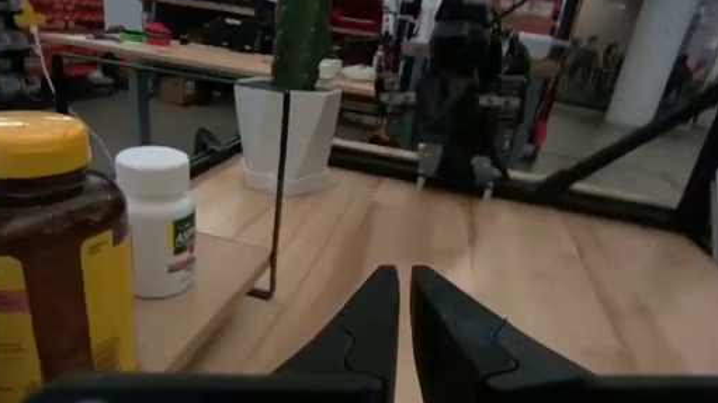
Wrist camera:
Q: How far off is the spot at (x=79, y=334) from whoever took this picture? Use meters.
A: 0.20
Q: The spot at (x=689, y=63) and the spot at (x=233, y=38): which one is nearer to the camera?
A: spot at (x=233, y=38)
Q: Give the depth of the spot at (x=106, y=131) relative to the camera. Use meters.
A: 3.67
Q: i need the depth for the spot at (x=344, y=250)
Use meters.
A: 0.50
